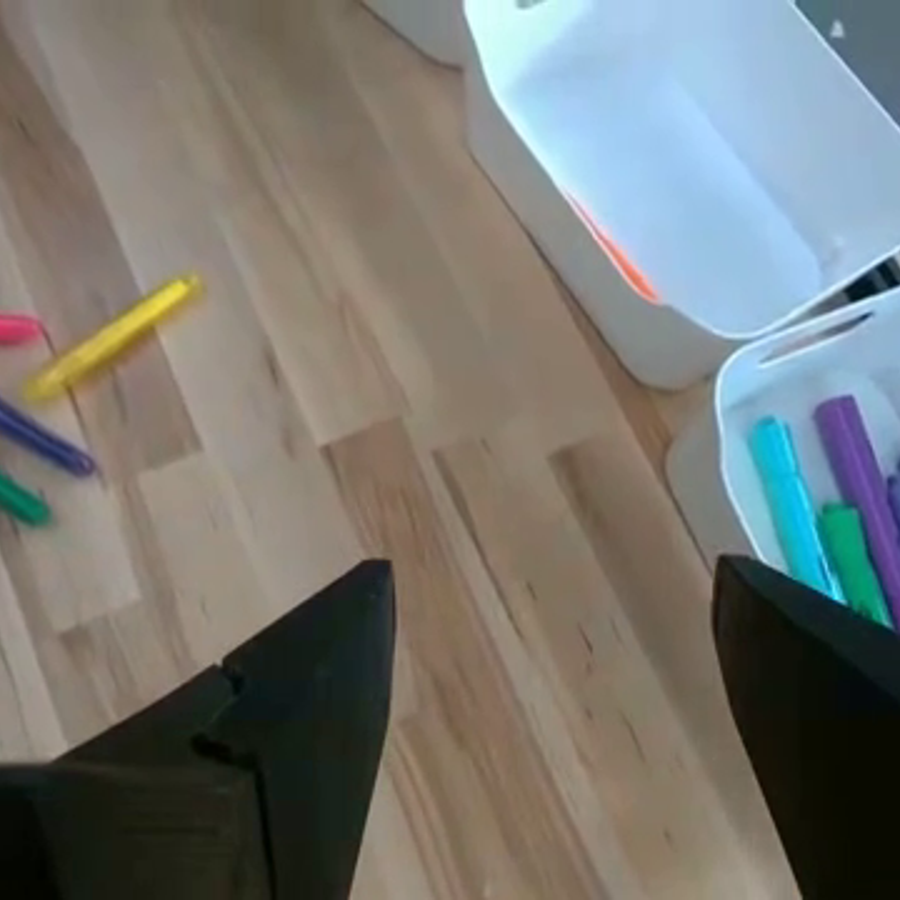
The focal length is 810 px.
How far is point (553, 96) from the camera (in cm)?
41.8
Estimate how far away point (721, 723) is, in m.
0.340
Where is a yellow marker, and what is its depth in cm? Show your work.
Location: (91, 353)
Endpoints: (26, 398), (199, 280)
Span in the image = √((199 - 26)² + (398 - 280)²) = 209 px
Actual span ≈ 8.8 cm
Distance from the camera = focal length · actual span / span in the image = 810 · 8.8 / 209 = 34.1 cm
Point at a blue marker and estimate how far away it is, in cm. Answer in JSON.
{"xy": [791, 503], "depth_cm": 35.3}
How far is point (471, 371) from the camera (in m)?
0.371
